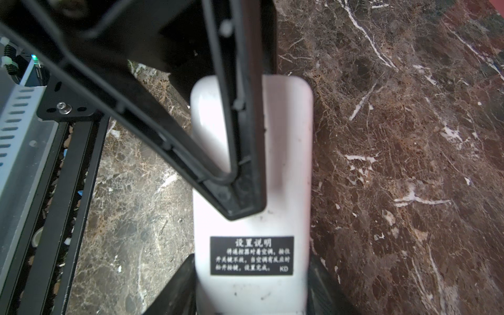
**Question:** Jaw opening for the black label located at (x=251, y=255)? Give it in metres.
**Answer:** 0.016 m

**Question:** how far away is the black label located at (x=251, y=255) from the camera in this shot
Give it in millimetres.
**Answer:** 76 mm

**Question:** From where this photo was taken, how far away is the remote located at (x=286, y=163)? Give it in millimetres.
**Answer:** 74 mm

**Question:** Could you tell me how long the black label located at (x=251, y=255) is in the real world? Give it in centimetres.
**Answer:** 3.6 cm

